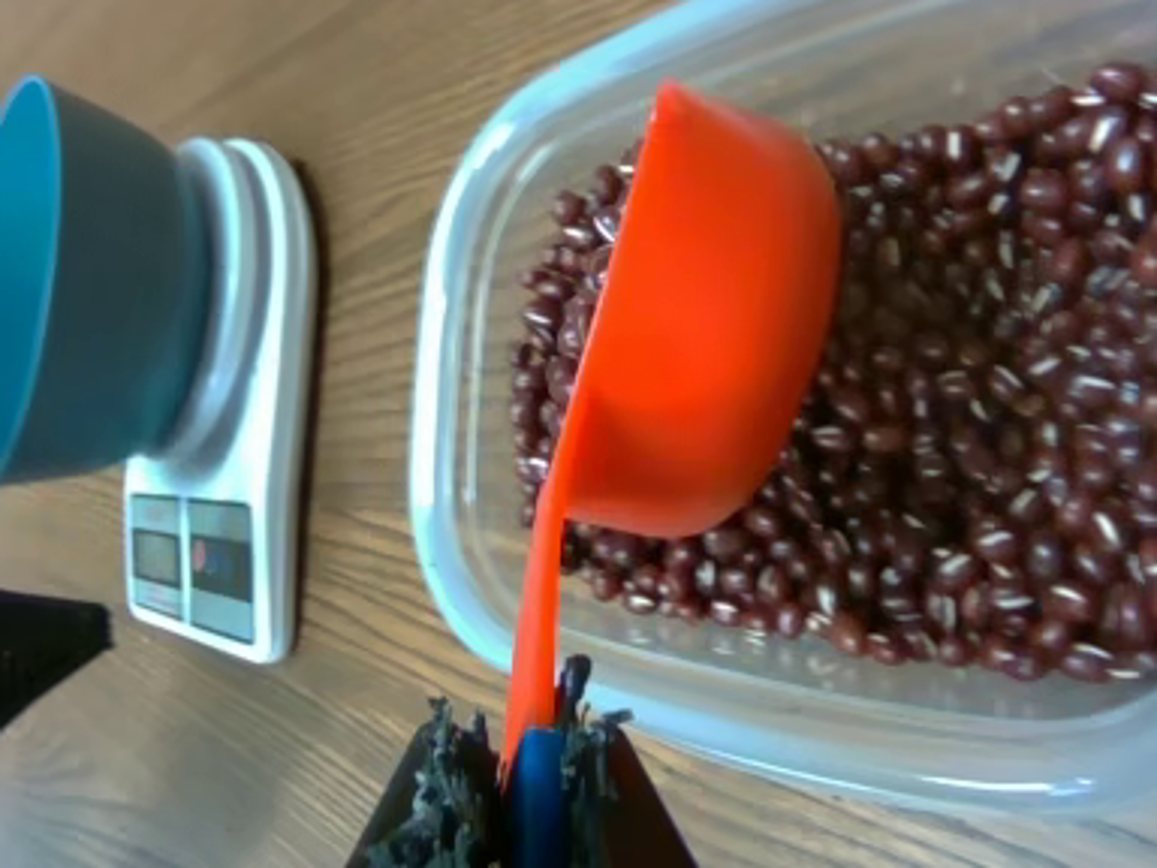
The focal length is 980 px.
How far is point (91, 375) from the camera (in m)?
0.35
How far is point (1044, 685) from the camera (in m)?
0.14
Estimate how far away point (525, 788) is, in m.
0.08
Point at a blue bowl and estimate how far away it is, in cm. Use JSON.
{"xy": [88, 251], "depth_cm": 33.6}
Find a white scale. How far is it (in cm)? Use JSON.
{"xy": [209, 492], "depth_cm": 41.1}
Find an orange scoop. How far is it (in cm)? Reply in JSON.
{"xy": [718, 299], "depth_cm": 12.9}
